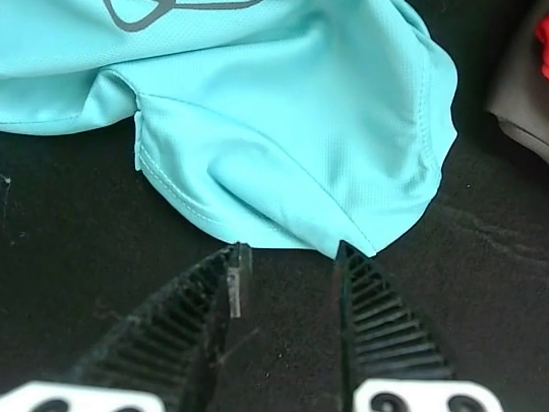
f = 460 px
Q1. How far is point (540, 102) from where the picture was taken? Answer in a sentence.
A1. Point (540, 102) is at a depth of 21.1 cm.

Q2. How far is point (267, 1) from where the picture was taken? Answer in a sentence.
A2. Point (267, 1) is at a depth of 20.9 cm.

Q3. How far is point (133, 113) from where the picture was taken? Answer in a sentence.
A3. Point (133, 113) is at a depth of 22.5 cm.

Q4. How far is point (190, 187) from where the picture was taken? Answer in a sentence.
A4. Point (190, 187) is at a depth of 22.6 cm.

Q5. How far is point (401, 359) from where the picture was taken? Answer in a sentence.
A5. Point (401, 359) is at a depth of 9.0 cm.

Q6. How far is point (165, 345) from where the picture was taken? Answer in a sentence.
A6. Point (165, 345) is at a depth of 9.4 cm.

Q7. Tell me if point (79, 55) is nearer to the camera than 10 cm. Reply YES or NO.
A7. NO.

